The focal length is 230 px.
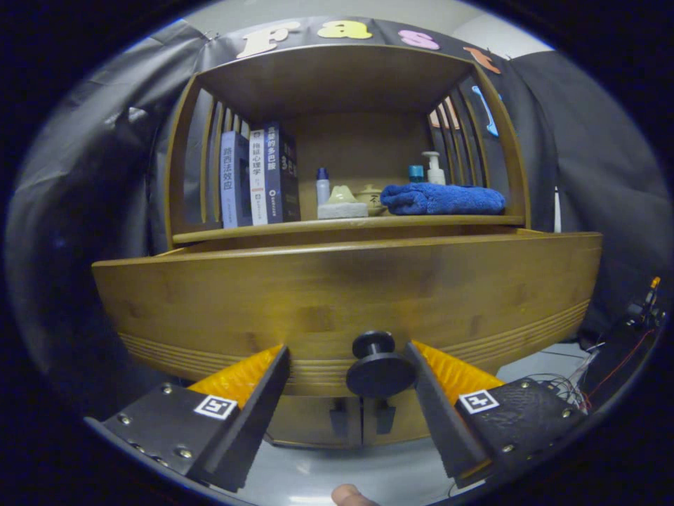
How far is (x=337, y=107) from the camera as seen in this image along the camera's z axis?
1.720 feet

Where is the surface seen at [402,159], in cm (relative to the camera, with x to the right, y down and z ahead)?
(18.5, -31.1, 59.1)

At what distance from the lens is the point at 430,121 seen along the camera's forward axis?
0.538m

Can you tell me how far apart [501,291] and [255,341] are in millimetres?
181

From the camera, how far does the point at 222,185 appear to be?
42.6 centimetres

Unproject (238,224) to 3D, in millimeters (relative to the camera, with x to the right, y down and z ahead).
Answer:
(-206, -69, 447)

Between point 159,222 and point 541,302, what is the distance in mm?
839

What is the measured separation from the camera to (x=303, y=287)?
0.133m

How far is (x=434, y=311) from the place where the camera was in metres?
0.136

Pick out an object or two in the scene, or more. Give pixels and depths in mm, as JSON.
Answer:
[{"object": "pump bottle", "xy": [433, 168], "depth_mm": 509}, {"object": "small bottle", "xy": [322, 187], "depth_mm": 510}, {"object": "folded blue towel", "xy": [443, 199], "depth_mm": 289}, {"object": "countertop", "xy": [348, 223], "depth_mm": 272}]

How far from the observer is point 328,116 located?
571mm

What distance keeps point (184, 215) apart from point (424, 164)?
2.016 feet

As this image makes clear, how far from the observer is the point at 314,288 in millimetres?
133

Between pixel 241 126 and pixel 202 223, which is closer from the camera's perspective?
pixel 202 223

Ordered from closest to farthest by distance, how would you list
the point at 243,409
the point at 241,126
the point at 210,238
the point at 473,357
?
the point at 243,409, the point at 473,357, the point at 210,238, the point at 241,126

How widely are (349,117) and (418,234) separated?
517mm

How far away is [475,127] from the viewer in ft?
1.101

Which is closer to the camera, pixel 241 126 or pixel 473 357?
pixel 473 357
